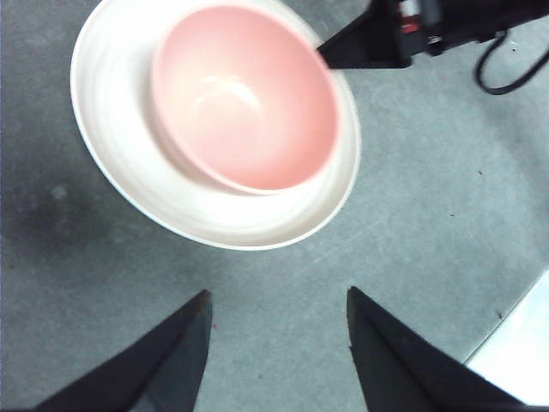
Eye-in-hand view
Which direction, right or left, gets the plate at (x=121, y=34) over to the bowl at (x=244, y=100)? Right.
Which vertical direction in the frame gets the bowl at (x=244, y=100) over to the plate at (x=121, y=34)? Up.
